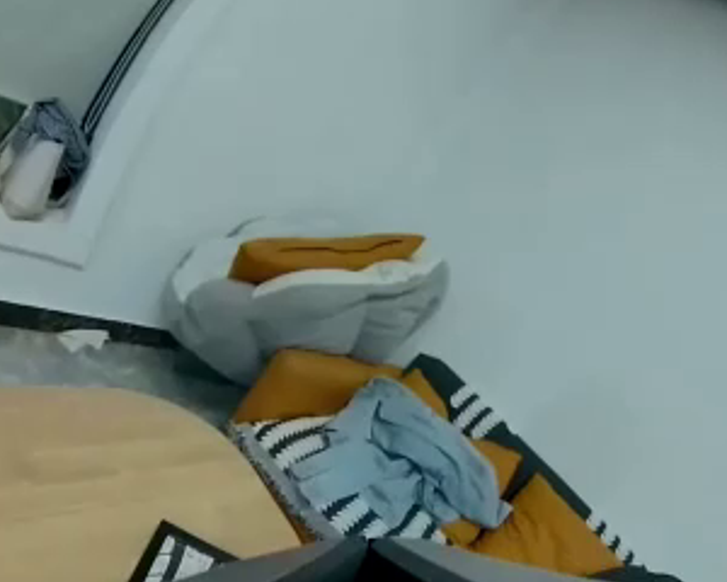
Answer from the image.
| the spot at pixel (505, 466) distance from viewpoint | 0.988 meters |
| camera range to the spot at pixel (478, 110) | 1.469 meters |
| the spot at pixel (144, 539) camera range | 0.327 meters |
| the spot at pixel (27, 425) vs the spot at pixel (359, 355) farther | the spot at pixel (359, 355) |
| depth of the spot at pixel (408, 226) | 1.509 meters |
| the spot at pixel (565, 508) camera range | 0.879 meters |
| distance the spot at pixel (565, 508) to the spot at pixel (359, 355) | 0.771 meters |
